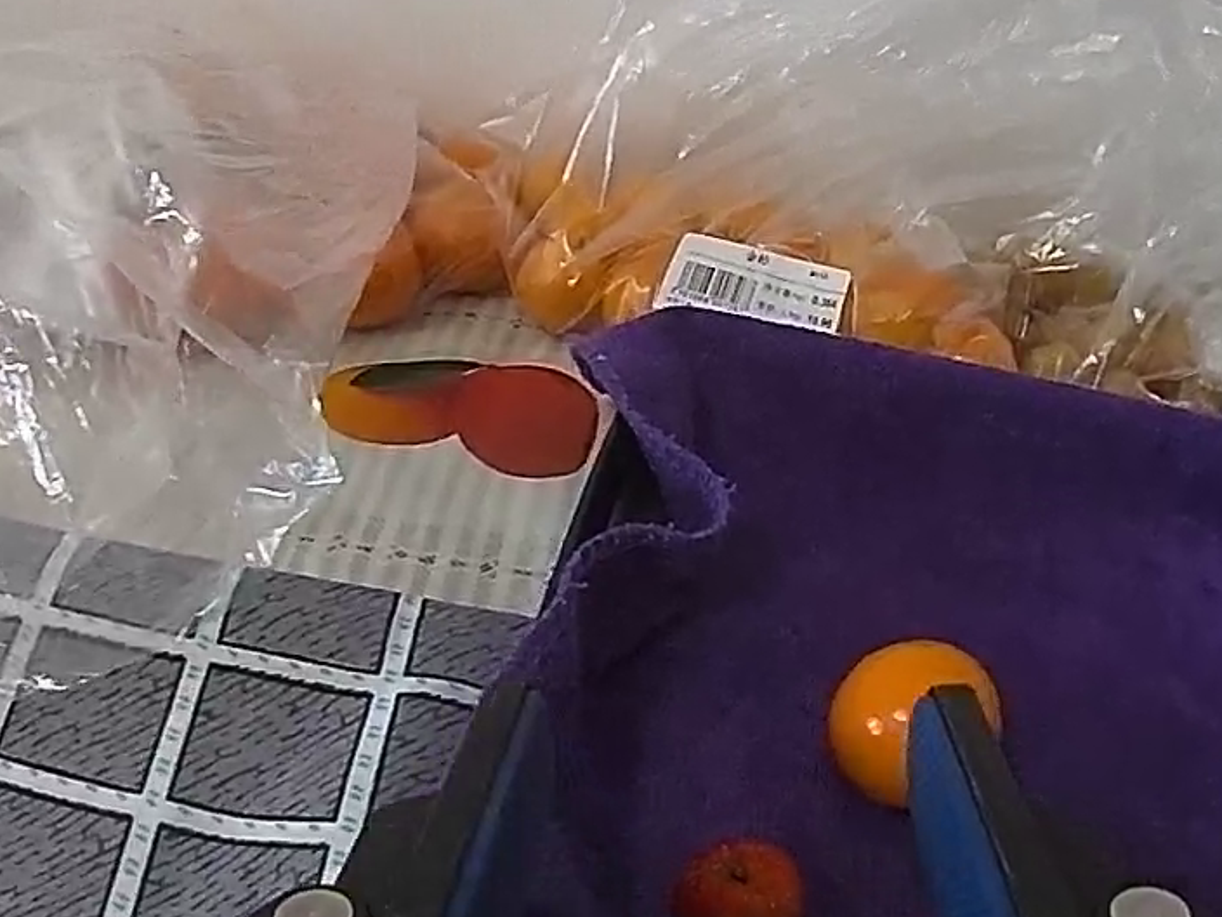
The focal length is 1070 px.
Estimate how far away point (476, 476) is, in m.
0.280
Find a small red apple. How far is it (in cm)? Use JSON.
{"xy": [742, 891], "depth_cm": 16.8}
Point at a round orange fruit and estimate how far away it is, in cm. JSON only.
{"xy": [867, 726], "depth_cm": 19.8}
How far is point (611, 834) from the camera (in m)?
0.189
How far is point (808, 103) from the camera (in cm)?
35.0
